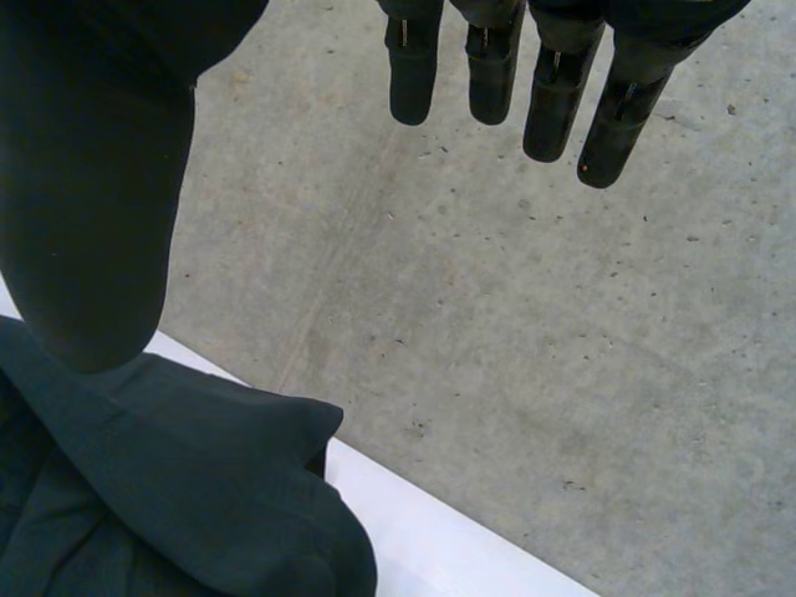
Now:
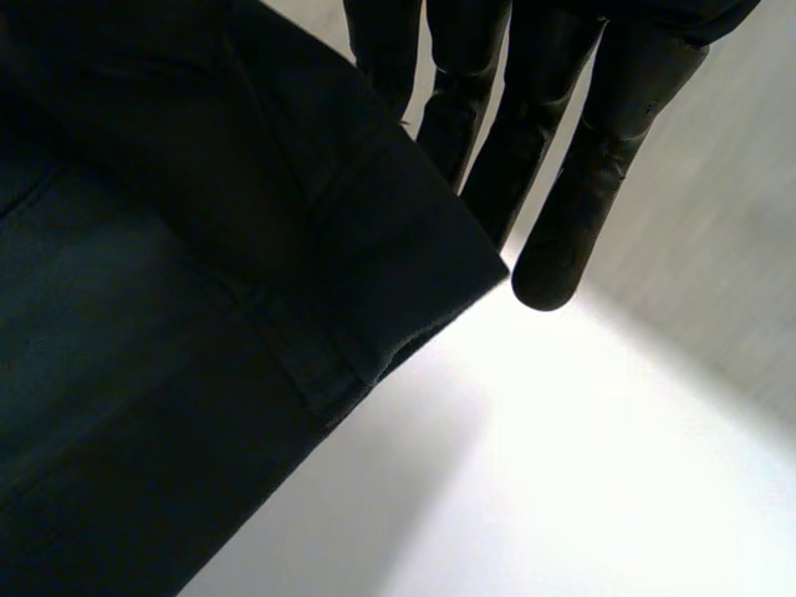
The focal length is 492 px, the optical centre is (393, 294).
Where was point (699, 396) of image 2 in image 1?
[520, 562]
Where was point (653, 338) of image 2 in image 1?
[479, 517]
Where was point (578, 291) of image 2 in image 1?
[416, 486]
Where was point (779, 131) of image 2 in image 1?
[521, 357]
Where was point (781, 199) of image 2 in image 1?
[535, 403]
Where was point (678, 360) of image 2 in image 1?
[500, 532]
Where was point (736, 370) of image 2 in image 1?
[541, 533]
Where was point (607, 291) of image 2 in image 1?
[438, 483]
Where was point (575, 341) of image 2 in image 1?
[416, 537]
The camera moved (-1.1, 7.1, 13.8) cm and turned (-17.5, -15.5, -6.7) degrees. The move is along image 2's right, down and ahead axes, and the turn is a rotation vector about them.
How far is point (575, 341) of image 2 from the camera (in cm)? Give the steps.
Same point in image 1: (416, 537)
Lens distortion: small
With the camera's turn undone = (416, 537) rotated by (17.5, 15.5, 6.7) degrees = (527, 384)
Disparity in x = 527 - 575 = -48 px
Pixels from centre = 527 - 393 = 134 px
Depth = (focal length × move right - pixels from centre × move ahead) / disparity = (492 × (-1.1) - 134 × 13.8) / (-48) = (-541.2 - 1849.2) / (-48) = -2390.4 / (-48) = 49.8 cm
